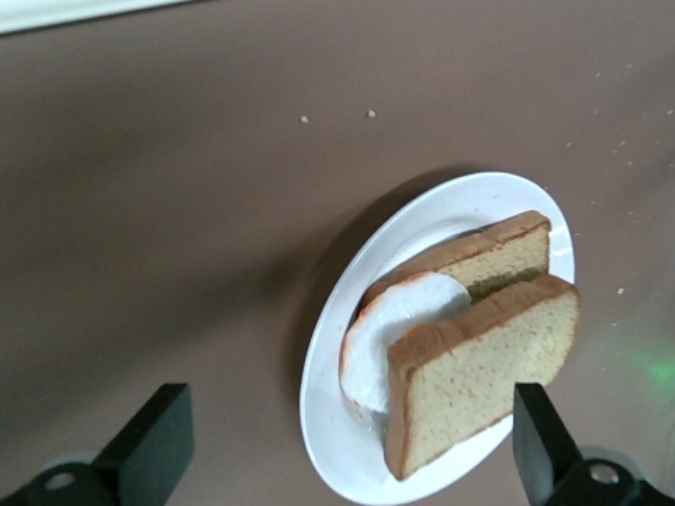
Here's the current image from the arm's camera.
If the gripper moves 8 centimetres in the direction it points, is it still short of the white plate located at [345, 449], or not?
yep
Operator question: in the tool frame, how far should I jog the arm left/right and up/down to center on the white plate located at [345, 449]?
left by 1.6 centimetres, then down by 10.4 centimetres
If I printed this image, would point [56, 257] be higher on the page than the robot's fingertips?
yep
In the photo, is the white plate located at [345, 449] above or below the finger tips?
below
